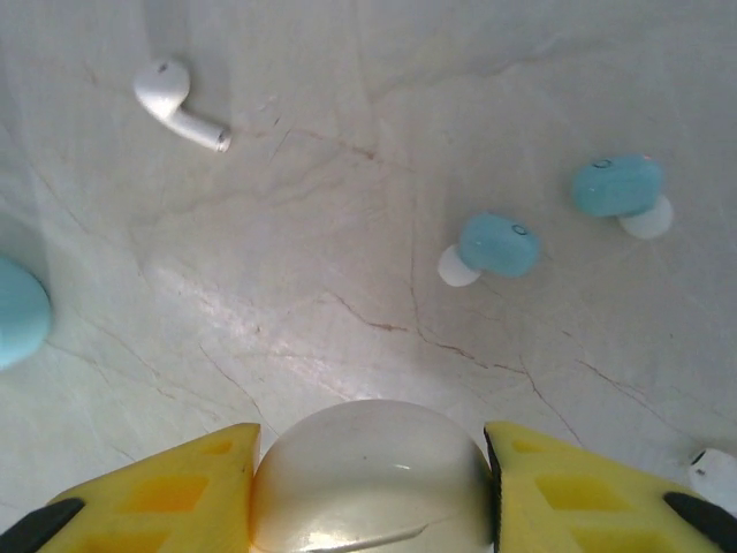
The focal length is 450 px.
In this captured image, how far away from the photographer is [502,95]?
0.126m

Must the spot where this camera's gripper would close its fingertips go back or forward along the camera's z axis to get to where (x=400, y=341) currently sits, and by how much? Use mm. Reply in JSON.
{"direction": "forward", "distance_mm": 54}

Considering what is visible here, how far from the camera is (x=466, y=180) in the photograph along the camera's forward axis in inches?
5.23

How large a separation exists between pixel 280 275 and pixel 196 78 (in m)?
0.068

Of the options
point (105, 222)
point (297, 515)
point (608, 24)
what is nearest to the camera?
point (297, 515)

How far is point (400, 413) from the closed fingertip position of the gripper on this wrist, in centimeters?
1.4

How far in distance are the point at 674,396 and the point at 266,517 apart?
4.90 inches

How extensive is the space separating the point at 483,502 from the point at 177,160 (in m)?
0.133

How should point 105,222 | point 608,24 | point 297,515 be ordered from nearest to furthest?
point 297,515
point 608,24
point 105,222

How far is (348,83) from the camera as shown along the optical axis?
0.134 meters

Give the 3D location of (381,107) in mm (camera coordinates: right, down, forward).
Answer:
(5, -50, 133)

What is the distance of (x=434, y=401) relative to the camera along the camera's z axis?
14.9cm

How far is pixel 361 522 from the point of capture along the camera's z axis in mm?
73

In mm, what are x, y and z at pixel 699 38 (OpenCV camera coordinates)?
(86, -61, 115)

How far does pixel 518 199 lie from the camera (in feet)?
0.431

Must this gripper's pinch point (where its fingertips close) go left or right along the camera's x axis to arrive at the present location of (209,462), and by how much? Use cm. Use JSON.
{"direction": "left", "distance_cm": 2.7}

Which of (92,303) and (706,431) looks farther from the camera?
(92,303)

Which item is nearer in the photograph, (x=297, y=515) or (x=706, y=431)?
(x=297, y=515)

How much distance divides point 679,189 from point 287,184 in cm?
11.3

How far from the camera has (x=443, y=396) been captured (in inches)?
5.82

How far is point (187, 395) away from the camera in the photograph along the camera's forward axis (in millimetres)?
166

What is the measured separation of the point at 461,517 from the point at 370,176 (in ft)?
0.314

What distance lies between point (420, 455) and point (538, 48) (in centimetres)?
11.0

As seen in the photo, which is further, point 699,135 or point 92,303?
point 92,303

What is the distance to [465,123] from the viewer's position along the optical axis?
0.426 ft

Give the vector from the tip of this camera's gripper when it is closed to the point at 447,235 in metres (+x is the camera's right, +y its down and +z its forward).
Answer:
(0.024, -0.048, 0.044)

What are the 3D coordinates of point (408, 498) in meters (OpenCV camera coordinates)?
(0.007, 0.036, 0.074)
